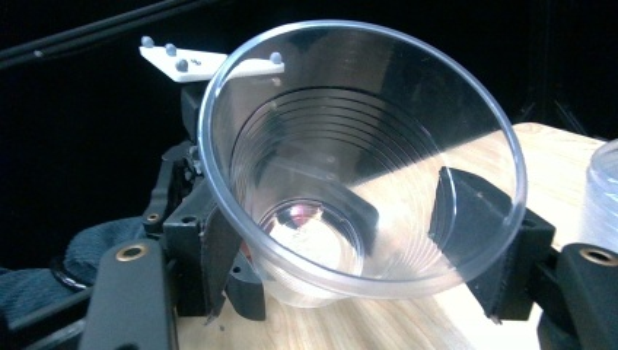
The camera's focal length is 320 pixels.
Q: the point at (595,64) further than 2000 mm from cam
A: nope
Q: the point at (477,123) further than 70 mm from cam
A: yep
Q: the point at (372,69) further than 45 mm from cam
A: yep
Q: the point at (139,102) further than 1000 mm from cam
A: nope
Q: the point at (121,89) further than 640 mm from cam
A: yep
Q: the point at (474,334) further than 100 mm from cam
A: yep
